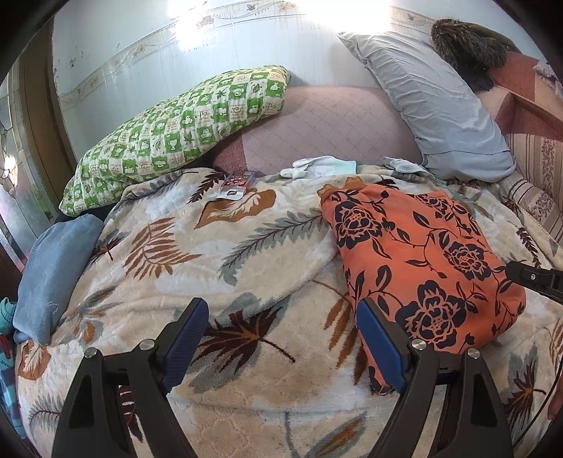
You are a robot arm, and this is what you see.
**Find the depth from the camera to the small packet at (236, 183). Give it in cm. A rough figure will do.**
45 cm

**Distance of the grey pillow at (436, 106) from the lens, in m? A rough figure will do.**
0.32 m

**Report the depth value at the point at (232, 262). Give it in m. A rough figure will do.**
0.31 m

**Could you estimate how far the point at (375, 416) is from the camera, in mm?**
135 mm

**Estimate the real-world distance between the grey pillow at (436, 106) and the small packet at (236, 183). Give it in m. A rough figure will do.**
0.50 m

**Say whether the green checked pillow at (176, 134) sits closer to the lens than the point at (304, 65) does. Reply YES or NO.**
YES

